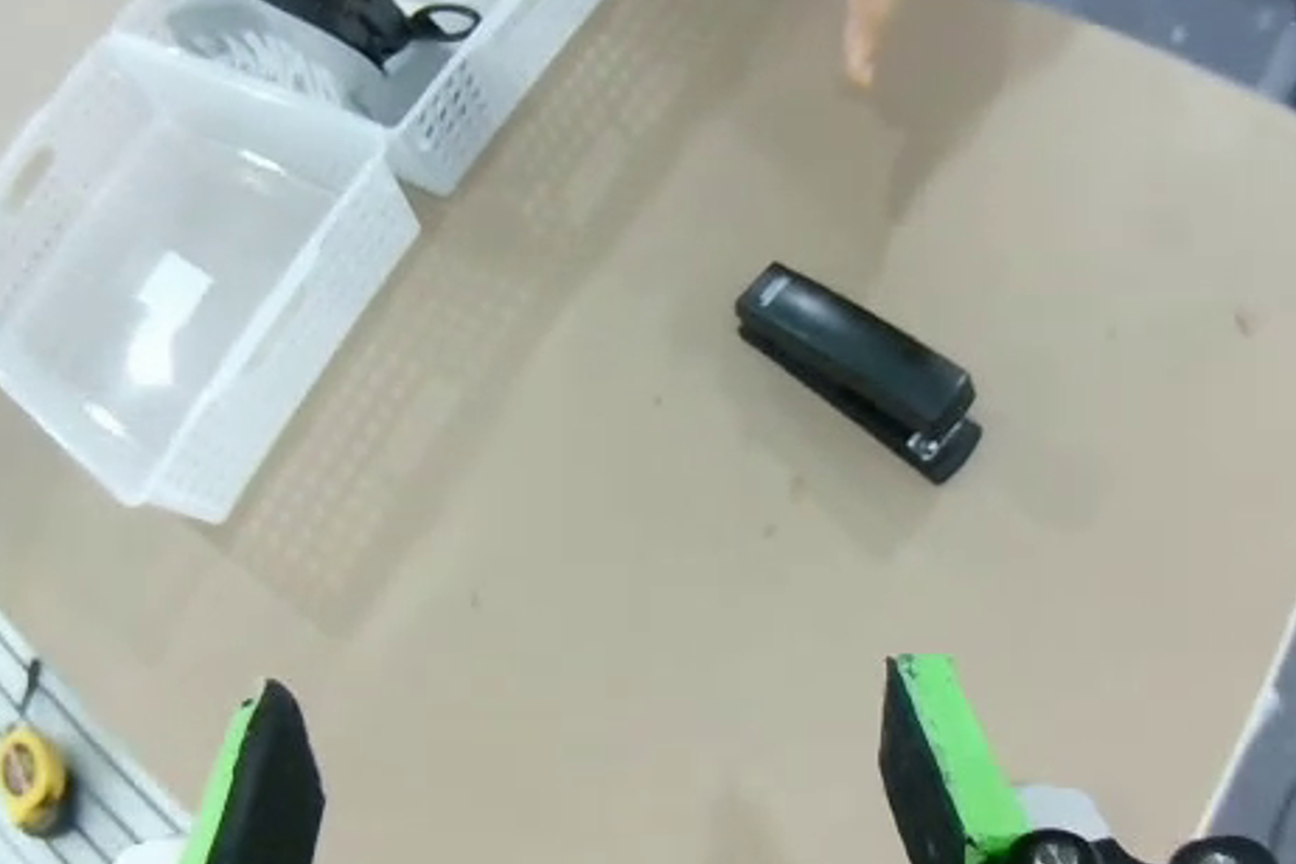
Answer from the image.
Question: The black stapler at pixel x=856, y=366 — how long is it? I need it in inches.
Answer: About 4.7 in.

